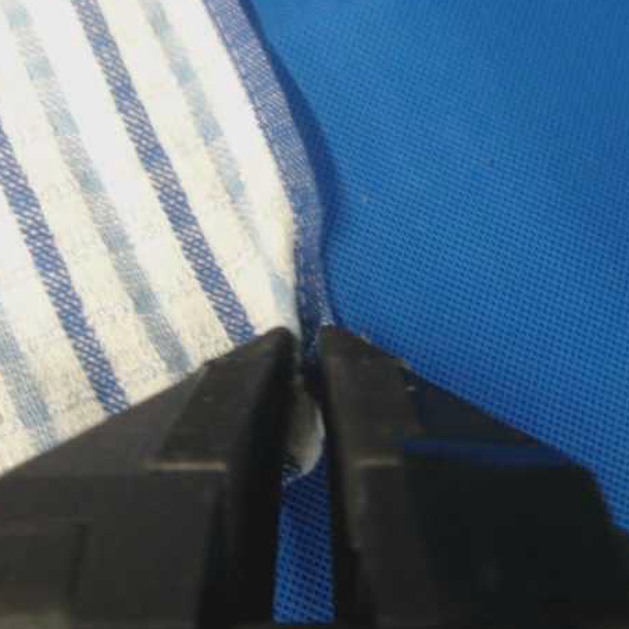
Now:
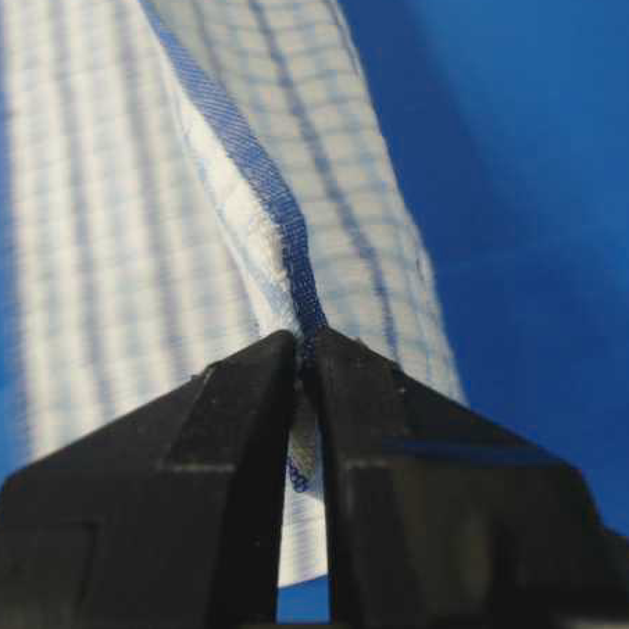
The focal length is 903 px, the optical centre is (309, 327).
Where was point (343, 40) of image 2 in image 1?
out of view
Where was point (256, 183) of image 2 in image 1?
moved
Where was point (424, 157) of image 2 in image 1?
out of view
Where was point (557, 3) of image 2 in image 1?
out of view
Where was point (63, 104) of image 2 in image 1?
out of view
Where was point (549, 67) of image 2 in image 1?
out of view
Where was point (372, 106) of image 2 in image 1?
out of view
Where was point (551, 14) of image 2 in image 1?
out of view
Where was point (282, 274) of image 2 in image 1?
moved
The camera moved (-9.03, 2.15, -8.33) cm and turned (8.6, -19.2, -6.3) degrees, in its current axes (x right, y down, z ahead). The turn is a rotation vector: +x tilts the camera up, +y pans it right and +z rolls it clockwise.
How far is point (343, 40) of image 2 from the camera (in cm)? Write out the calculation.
Match in image 1: out of view, so can't triangulate
Depth: about 32.1 cm
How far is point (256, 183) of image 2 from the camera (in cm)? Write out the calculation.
Match in image 1: it moved, so can't triangulate
Depth: about 17.4 cm
